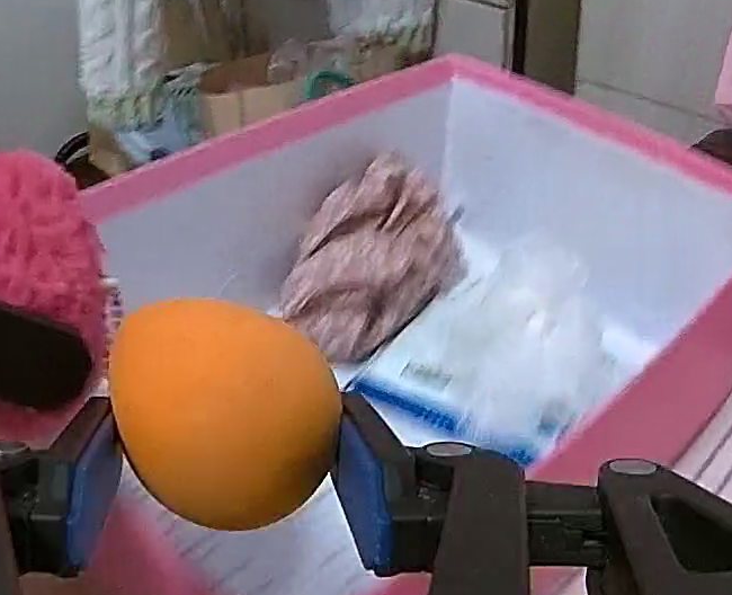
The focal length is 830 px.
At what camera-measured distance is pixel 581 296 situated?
34.0 centimetres

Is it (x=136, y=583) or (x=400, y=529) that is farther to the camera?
(x=136, y=583)

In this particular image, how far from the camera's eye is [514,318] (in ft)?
1.09

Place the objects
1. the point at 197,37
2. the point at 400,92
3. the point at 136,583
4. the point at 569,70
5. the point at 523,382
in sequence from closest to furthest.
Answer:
the point at 136,583 < the point at 523,382 < the point at 400,92 < the point at 569,70 < the point at 197,37

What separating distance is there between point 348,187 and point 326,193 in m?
0.01

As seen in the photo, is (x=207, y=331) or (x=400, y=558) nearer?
(x=400, y=558)

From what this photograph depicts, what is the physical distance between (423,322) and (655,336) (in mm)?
117

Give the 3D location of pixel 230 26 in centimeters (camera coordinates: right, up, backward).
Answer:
(-26.4, 54.3, -161.0)

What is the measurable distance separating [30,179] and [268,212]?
8.89 inches

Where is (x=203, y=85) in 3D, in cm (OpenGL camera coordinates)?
(-24.9, 33.0, -126.1)

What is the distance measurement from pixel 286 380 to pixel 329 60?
43.90 inches

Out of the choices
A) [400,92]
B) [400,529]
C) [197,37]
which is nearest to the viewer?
[400,529]

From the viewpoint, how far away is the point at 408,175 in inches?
16.23

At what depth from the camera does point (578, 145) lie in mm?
393

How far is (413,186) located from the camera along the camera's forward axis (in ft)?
1.33

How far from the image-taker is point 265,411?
125mm

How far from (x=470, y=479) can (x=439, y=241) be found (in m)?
0.33

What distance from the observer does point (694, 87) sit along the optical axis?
987 millimetres

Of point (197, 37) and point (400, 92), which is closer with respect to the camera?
point (400, 92)

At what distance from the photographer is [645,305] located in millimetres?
397

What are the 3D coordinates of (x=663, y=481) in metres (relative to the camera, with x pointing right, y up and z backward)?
(0.036, -0.022, -0.095)

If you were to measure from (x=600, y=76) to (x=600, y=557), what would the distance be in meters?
1.07

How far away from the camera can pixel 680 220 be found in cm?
36.4
